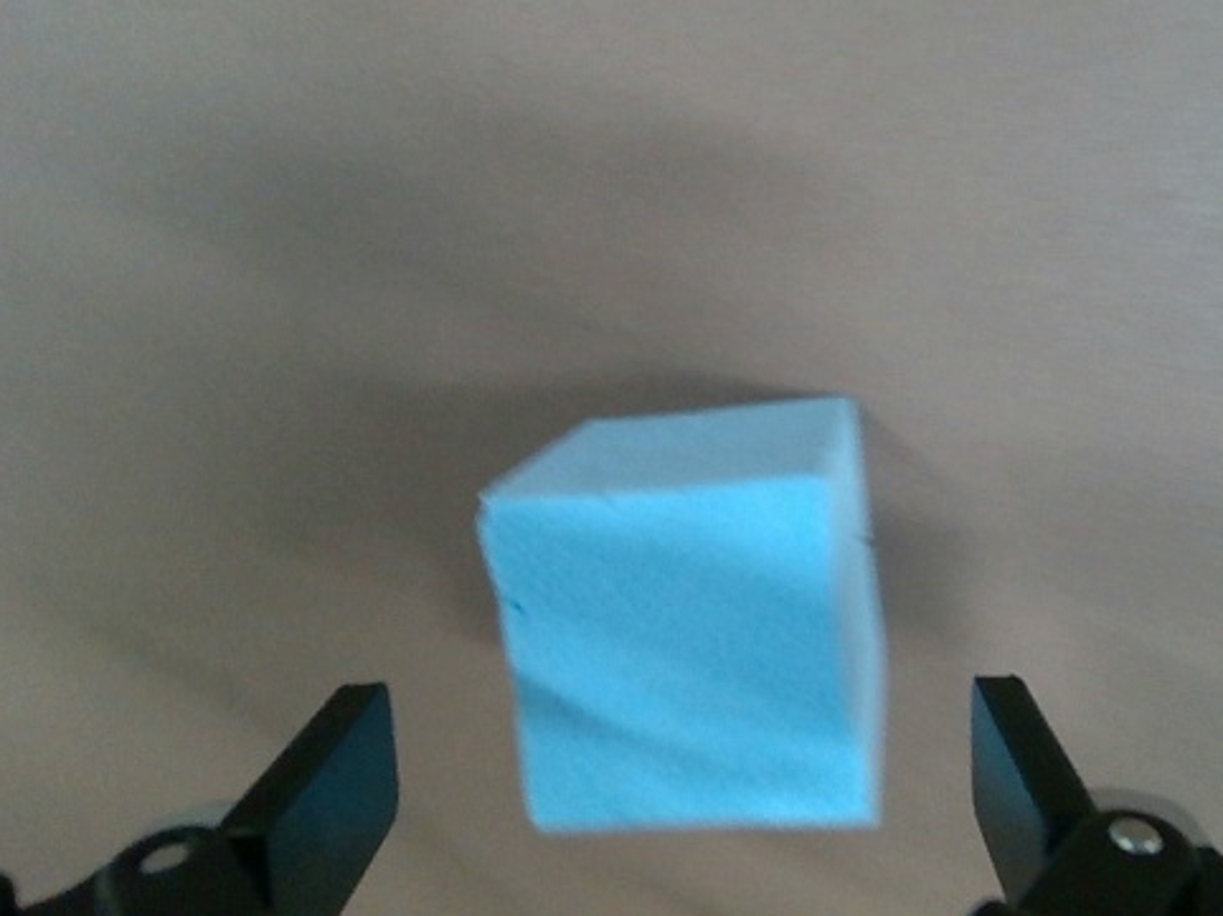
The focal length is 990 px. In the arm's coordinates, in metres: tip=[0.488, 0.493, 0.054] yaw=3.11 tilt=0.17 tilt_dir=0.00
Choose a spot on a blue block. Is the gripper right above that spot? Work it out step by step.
Blue block: at (678, 559)
Spot straight below the gripper: (685, 703)
Error right in the image ≈ 0.002 m
Error up in the image ≈ 0.029 m
Image right, in the arm's axes = (cos(yaw), sin(yaw)) = (cos(3.11), sin(3.11)) = (-1.000, 0.032)
Image up, in the arm's axes = (-sin(yaw), cos(yaw)) = (-0.032, -1.000)
Move = error right · image right + error up · image up = 0.002 · (-1.000, 0.032) + 0.029 · (-0.032, -1.000) = (-0.003, -0.029) m
Target = tip + move = (0.488, 0.493) + (-0.003, -0.029) = (0.485, 0.464) m
Distance to move = √((-0.003)² + (-0.029)²) = 0.029 m
Lined up (within 0.02 m)? 0.029 ≥ 0.02, so no
